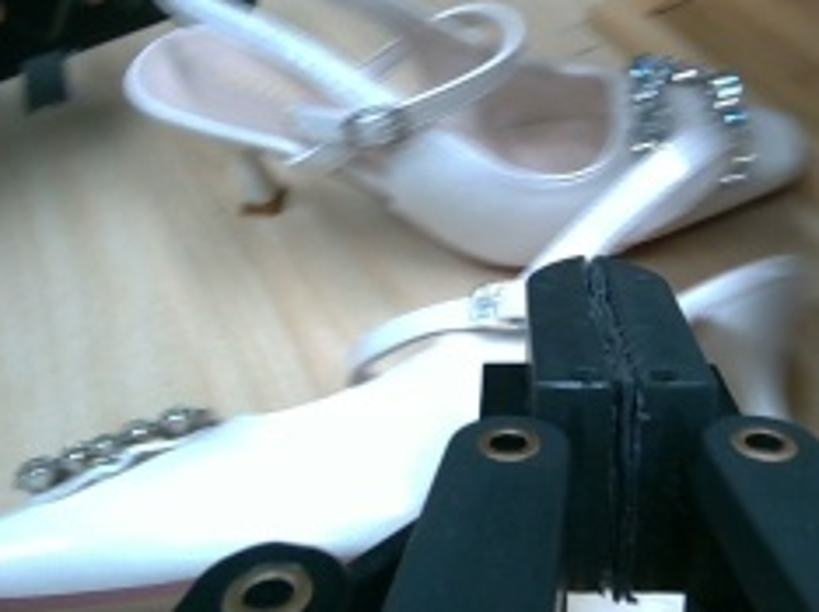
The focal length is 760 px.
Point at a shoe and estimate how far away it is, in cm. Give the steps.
Pixel: (474, 131)
Opposite edges: (145, 49), (750, 198)
Size in pixels = √((750 − 145)² + (198 − 49)²) = 623 px
Physical size ≈ 21.6 cm
Depth = focal length × physical size / size in pixels = 760 × 21.6 / 623 = 26.3 cm
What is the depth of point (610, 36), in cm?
35.8
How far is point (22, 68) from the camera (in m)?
0.384
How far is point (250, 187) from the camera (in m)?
0.297
